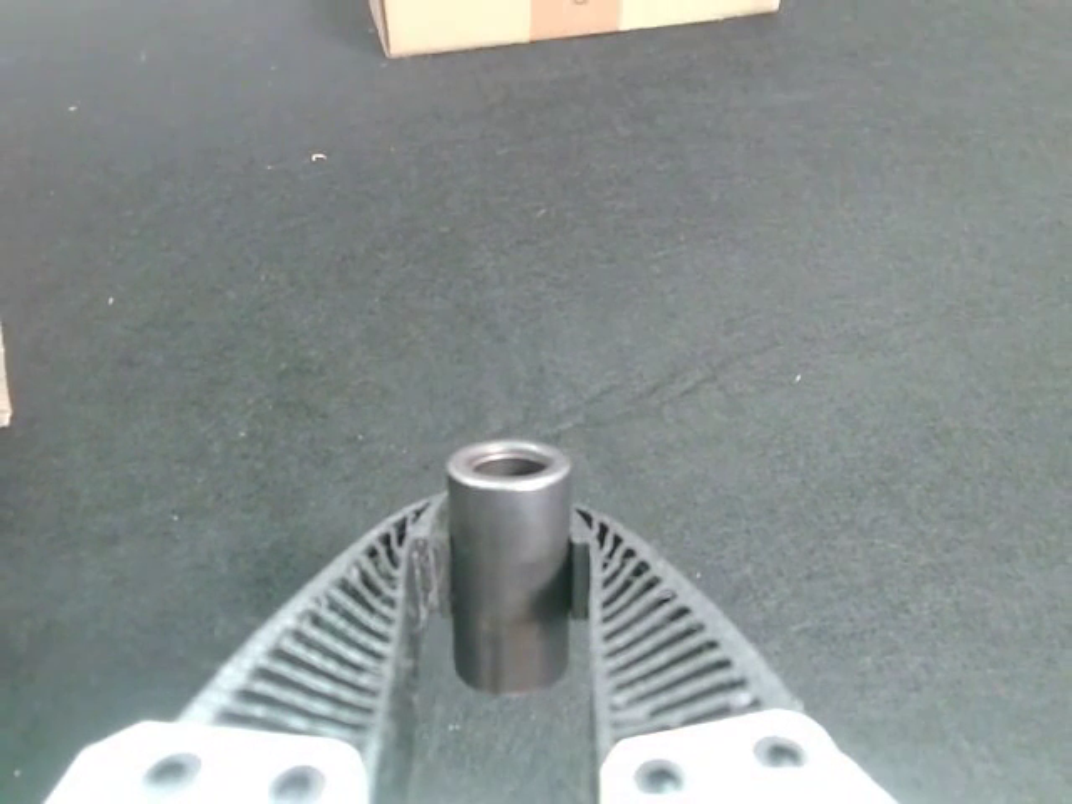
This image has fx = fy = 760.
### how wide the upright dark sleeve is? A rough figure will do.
2 centimeters

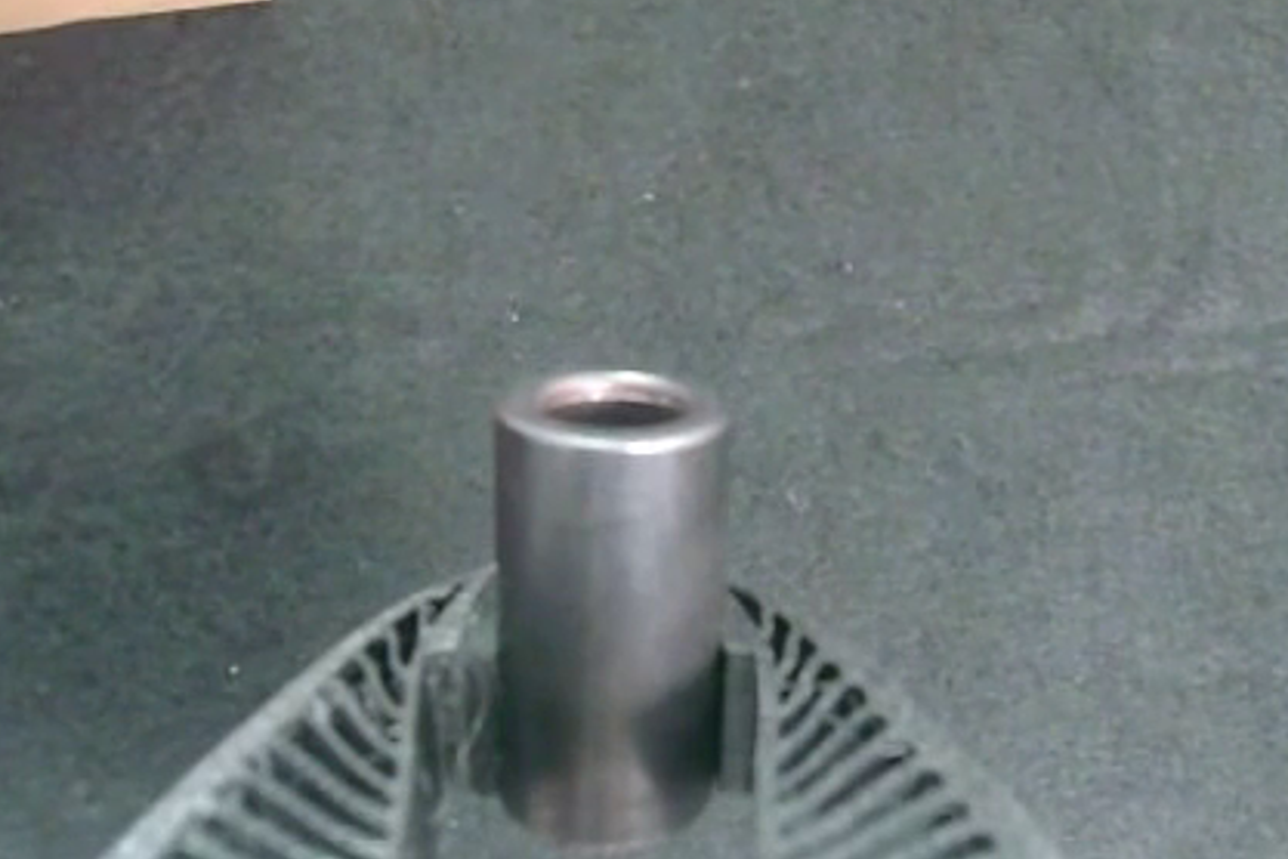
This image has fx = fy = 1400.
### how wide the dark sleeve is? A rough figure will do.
2 centimeters

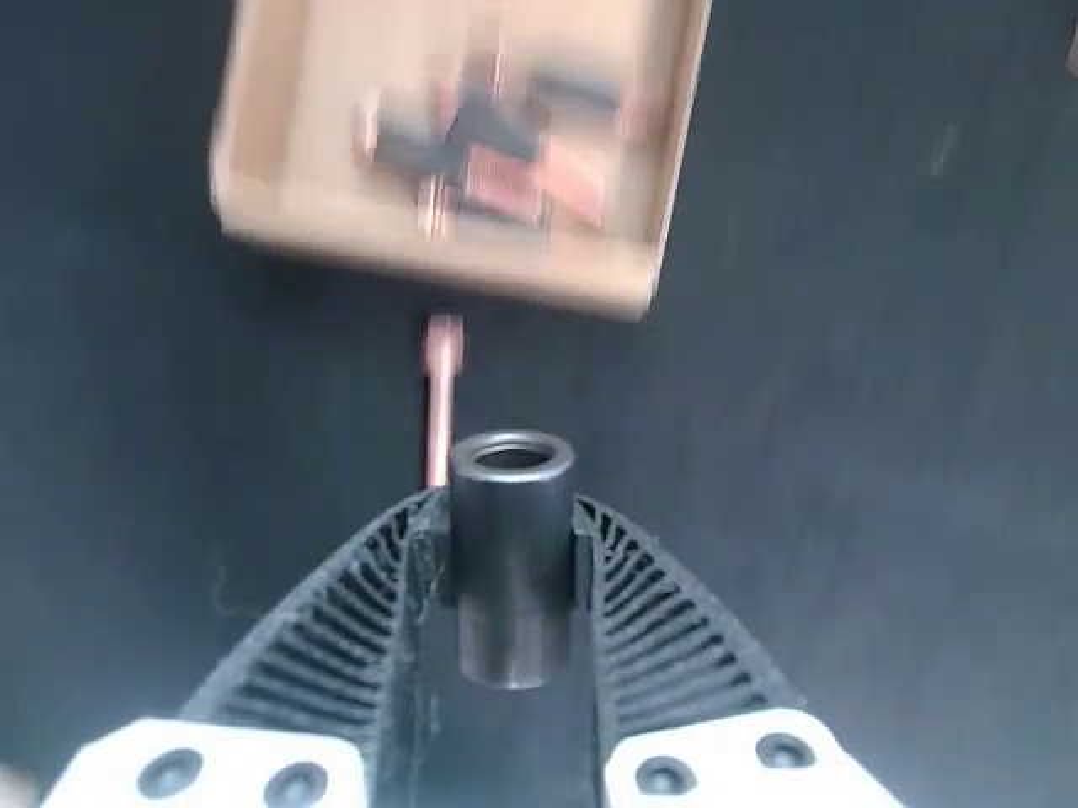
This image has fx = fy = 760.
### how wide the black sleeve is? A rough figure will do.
2 centimeters

